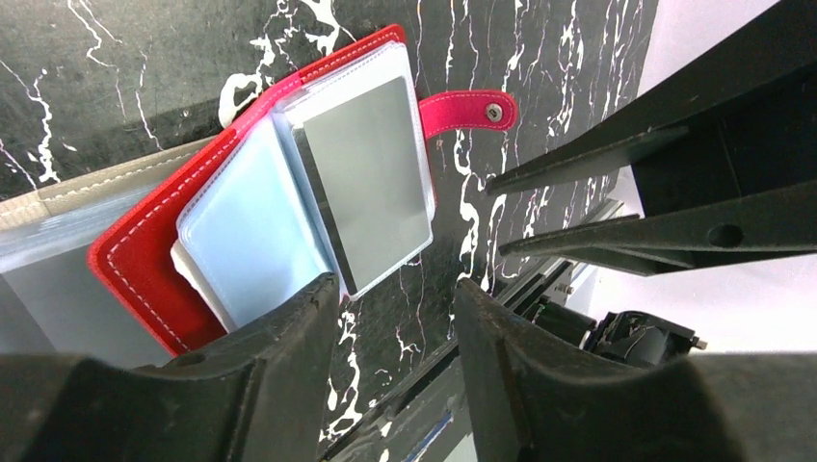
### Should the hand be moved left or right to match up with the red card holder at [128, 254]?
left

